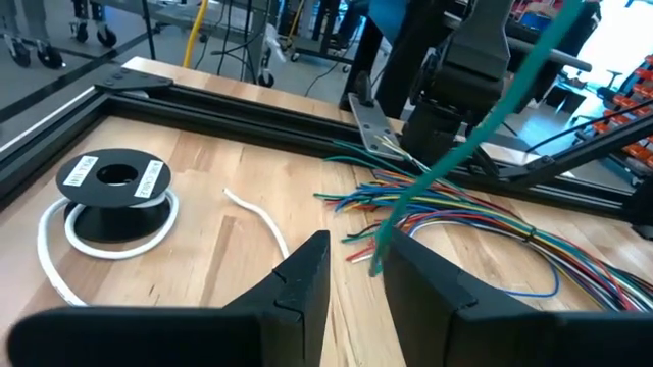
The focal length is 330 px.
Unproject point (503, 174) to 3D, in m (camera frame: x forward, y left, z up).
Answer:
(0.435, -0.231, 0.016)

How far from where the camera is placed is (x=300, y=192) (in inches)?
12.85

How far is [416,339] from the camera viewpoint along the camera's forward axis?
2.98 inches

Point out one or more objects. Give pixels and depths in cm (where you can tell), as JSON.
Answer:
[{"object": "white cord", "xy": [266, 219]}, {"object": "small black-and-white spool", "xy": [112, 182], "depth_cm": 23.2}]

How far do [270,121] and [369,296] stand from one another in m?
0.243

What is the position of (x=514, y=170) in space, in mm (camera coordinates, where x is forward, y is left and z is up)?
(438, -248, 21)

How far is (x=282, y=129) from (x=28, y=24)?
7.328 feet

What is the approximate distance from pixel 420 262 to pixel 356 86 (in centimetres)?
50.7

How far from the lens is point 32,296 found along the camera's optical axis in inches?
7.10

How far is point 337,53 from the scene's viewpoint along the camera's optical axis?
3.416 m

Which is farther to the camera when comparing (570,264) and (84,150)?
(570,264)

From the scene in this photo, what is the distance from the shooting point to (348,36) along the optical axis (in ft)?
11.133

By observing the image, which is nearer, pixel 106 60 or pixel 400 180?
pixel 400 180

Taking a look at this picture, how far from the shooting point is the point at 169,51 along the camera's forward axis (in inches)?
99.43

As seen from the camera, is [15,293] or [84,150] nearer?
[15,293]

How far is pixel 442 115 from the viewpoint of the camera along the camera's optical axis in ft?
1.254

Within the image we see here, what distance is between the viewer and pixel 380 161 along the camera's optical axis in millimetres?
391

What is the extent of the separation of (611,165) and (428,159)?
12.249ft
